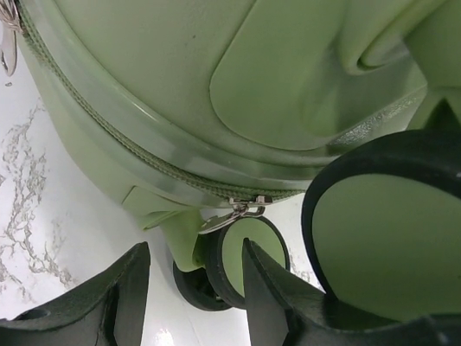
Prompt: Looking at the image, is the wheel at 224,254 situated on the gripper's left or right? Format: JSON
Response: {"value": "right"}

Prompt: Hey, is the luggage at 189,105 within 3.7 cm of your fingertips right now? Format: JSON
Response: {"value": false}

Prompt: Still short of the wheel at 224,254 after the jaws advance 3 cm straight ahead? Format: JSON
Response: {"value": false}

